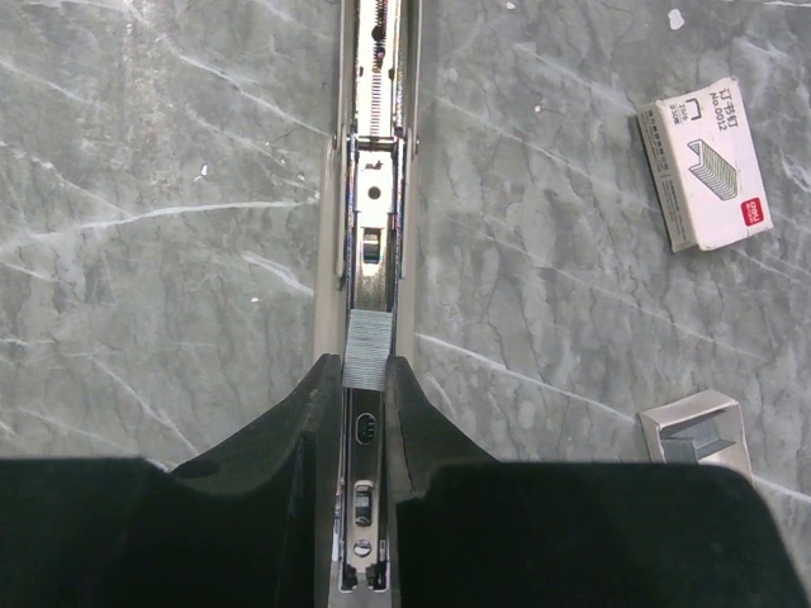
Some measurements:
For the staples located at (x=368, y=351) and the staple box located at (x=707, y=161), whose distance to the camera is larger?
Between the staples located at (x=368, y=351) and the staple box located at (x=707, y=161), the greater distance from the camera belongs to the staple box.
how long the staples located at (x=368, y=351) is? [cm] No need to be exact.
Along its longest axis, the staples located at (x=368, y=351) measures 2 centimetres.
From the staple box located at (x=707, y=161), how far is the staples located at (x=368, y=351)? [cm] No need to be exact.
Measured in 3D, the distance from the staple box located at (x=707, y=161) to the staples located at (x=368, y=351) is 13 centimetres.
